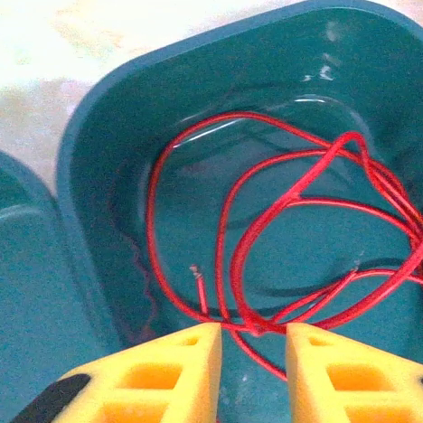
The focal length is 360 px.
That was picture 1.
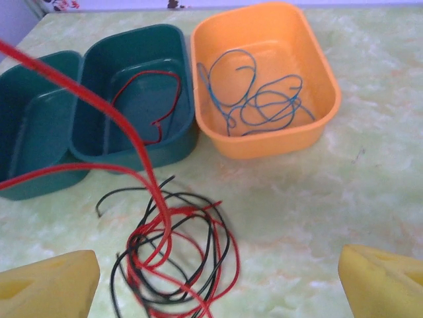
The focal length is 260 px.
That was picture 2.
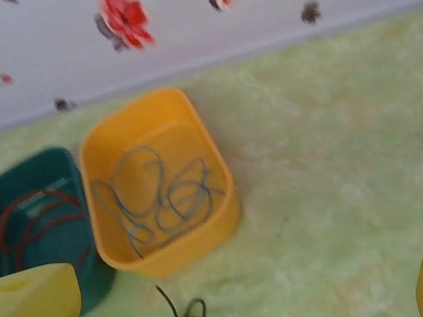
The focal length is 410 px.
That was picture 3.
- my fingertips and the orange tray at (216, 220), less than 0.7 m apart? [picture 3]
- Yep
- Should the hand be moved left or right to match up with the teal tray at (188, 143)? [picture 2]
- Left
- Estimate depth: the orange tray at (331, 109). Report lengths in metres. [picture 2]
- 0.277 m
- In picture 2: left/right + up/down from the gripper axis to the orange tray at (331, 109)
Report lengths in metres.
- 0.125 m right; 0.005 m up
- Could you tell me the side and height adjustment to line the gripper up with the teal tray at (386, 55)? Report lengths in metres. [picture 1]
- 0.059 m right; 0.055 m up
